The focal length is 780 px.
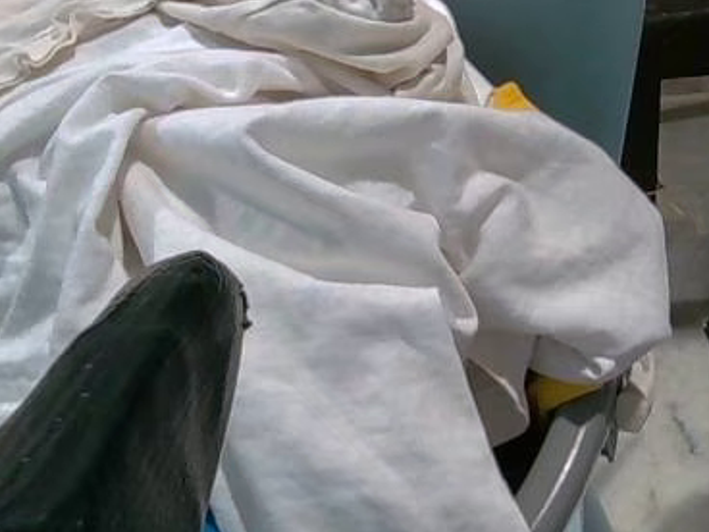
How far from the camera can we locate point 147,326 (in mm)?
79

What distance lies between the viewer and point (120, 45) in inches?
9.20

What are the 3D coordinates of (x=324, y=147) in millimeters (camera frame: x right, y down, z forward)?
(-7, -29, 191)

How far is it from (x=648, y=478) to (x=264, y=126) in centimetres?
81.0

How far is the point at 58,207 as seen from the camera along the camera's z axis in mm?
188

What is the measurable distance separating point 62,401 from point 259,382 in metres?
0.105

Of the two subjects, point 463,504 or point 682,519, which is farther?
point 682,519

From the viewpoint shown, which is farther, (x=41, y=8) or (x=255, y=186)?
(x=41, y=8)

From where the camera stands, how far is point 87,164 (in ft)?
0.631

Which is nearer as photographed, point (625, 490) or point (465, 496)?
point (465, 496)

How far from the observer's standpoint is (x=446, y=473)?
17.7cm

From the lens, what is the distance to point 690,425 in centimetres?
88.5

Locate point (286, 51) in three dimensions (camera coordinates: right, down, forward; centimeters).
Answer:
(-1.9, -6.2, 22.8)

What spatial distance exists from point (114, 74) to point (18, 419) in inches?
6.22

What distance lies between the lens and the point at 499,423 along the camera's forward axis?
227 millimetres

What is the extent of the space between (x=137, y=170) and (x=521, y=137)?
102 millimetres

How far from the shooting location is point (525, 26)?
37.8 centimetres

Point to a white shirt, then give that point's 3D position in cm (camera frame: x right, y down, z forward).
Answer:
(378,332), at (0.6, 1.6, 18.1)
